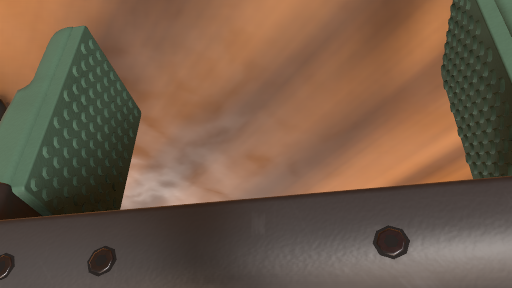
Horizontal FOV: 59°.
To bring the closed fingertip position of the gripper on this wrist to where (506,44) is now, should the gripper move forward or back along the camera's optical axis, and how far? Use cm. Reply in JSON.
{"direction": "back", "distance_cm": 4.1}

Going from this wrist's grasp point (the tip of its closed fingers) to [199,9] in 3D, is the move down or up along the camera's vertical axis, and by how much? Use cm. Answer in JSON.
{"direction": "up", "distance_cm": 1.9}

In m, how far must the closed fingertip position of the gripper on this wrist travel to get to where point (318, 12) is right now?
0.037

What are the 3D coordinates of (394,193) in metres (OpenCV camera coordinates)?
(0.020, 0.007, 0.066)

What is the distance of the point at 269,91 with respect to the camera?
186 millimetres

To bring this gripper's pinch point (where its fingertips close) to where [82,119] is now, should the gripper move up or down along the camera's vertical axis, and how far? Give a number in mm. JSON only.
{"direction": "down", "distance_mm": 20}

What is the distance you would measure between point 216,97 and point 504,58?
0.121 meters

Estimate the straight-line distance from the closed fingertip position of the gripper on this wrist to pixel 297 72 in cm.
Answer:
5.1

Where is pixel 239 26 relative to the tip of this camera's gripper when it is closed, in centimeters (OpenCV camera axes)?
(-1.0, -1.5, 3.1)

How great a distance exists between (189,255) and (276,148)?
0.153 meters

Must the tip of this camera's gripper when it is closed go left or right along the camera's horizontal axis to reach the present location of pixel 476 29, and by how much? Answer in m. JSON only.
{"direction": "right", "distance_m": 0.042}

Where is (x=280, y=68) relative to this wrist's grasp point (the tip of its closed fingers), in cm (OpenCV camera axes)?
(0.5, -0.3, 4.8)

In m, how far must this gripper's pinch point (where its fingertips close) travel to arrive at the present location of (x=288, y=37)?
0.038

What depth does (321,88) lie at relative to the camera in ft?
0.610

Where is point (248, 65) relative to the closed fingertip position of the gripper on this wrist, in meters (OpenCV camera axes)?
(-0.007, -0.004, 0.046)

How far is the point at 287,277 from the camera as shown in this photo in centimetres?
6.2

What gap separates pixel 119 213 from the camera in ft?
0.244

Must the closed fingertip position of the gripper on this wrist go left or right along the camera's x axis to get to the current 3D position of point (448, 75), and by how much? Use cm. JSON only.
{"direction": "right", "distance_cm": 4.8}

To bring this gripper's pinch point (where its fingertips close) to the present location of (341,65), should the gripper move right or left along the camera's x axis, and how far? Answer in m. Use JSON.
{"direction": "right", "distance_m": 0.029}

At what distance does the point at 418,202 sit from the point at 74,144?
8.2cm
